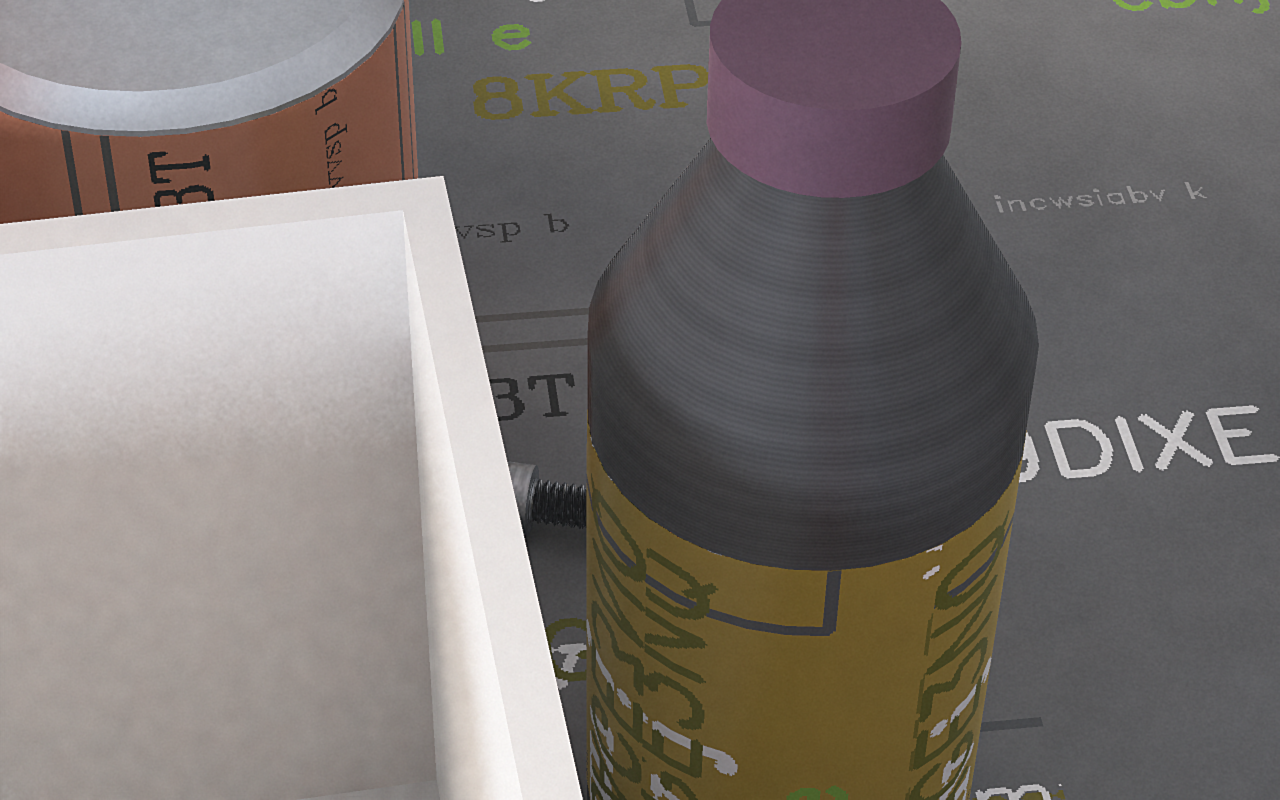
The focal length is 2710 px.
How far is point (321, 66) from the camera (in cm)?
39.4
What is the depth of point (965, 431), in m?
0.338
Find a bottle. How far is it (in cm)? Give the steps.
Pixel: (804, 431)
Opposite edges: (588, 399), (1030, 400)
Apparent size = √((1030 - 588)² + (400 - 399)²) = 442 px
Physical size ≈ 5.7 cm
Depth = focal length · physical size / apparent size = 2710 · 5.7 / 442 = 34.9 cm
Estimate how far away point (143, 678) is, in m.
0.402
